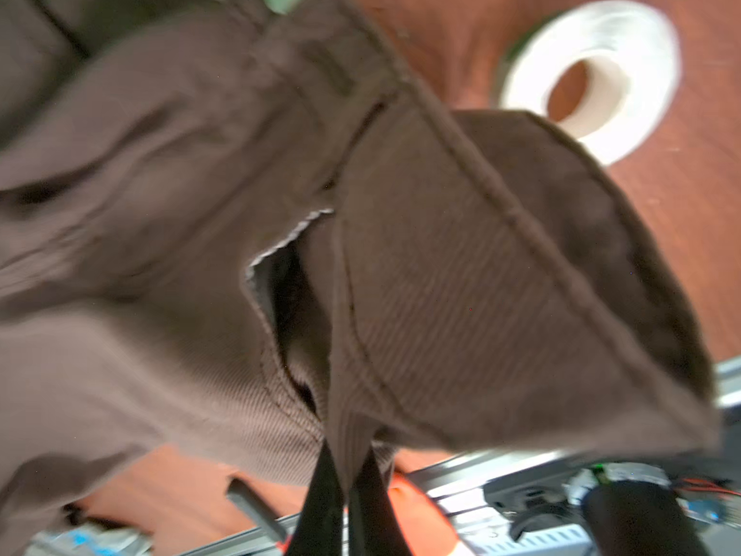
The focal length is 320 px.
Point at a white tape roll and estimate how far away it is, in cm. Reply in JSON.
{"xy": [603, 78], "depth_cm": 12.3}
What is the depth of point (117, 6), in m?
0.14
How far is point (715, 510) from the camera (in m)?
0.22
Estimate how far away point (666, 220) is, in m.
0.15
